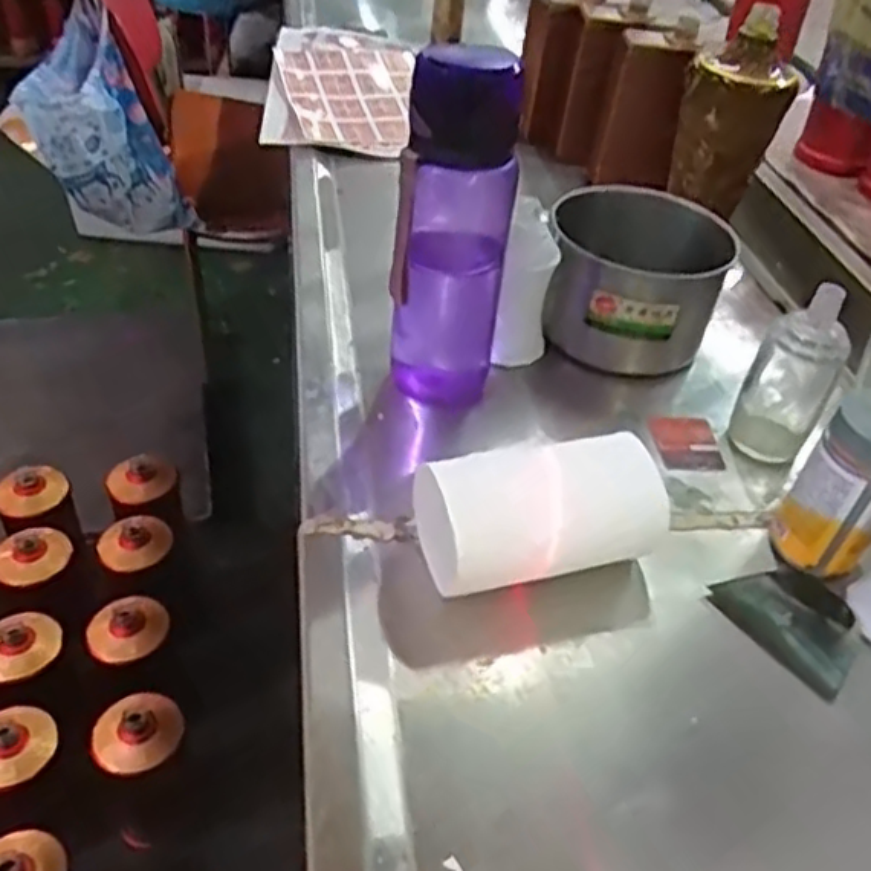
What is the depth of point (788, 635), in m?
0.483
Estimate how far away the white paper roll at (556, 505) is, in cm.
48.7
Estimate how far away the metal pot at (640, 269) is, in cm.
66.7
